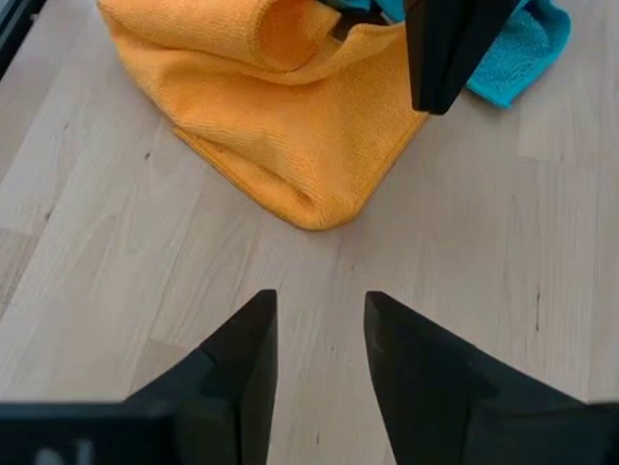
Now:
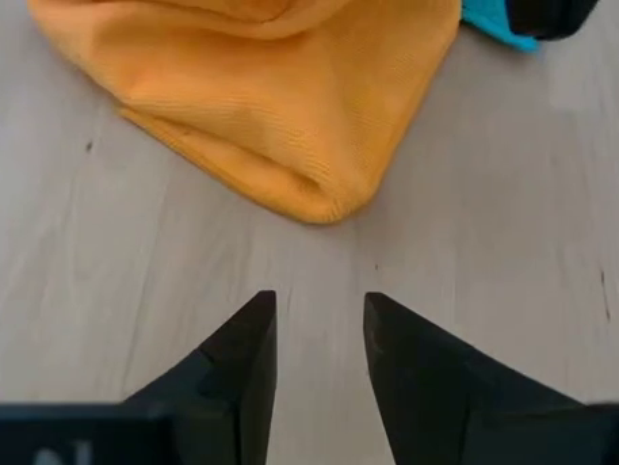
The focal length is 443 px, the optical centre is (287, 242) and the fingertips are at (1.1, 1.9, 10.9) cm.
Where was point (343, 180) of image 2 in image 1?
[333, 198]
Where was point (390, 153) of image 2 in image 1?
[377, 180]
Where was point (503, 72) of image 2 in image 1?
[482, 123]
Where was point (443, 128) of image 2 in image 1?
[424, 164]
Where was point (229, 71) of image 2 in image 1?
[257, 107]
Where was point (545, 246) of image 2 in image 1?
[494, 266]
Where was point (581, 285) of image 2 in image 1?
[520, 301]
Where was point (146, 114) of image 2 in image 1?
[192, 134]
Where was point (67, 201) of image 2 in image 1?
[126, 195]
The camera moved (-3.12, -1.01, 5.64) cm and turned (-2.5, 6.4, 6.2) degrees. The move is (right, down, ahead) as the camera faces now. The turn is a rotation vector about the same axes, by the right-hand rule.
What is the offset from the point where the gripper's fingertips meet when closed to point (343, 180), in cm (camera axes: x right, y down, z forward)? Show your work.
In image 1: (333, 198)
Lens distortion: small
Without the rotation = (333, 198) rotated by (2.5, -6.4, -6.2) degrees = (277, 177)
Shift in x = 277 - 343 = -66 px
Pixels from centre = 277 - 287 = -10 px
Depth = (focal length × move right - pixels from centre × move ahead) / shift = (443 × (-3.12) - (-10) × 5.64) / (-66) = (-1382.16 - (-56.4)) / (-66) = -1325.76 / (-66) = 20.1 cm
Right of the camera = (x - centre x) × depth / focal length = (343 - 287) × 20.1 / 443 = 2.5 cm
Down from the camera = (y - centre y) × depth / focal length = (180 - 242) × 20.1 / 443 = -2.8 cm
Offset = (right, down, depth) - fingertips = (2.5, -2.8, 20.1) - (1.1, 1.9, 10.9) = (1.4, -4.7, 9.2) cm
Between the fingers? no
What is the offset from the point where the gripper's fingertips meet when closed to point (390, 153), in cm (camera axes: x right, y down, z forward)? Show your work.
In image 1: (377, 180)
Lens distortion: small
Without the rotation = (377, 180) rotated by (2.5, -6.4, -6.2) degrees = (319, 155)
Shift in x = 319 - 390 = -71 px
Pixels from centre = 319 - 287 = 32 px
Depth = (focal length × move right - pixels from centre × move ahead) / shift = (443 × (-3.12) - 32 × 5.64) / (-71) = (-1382.16 - 180.48) / (-71) = -1562.64 / (-71) = 22.0 cm
Right of the camera = (x - centre x) × depth / focal length = (390 - 287) × 22.0 / 443 = 5.1 cm
Down from the camera = (y - centre y) × depth / focal length = (153 - 242) × 22.0 / 443 = -4.4 cm
Offset = (right, down, depth) - fingertips = (5.1, -4.4, 22.0) - (1.1, 1.9, 10.9) = (4.0, -6.3, 11.1) cm
Between the fingers? no
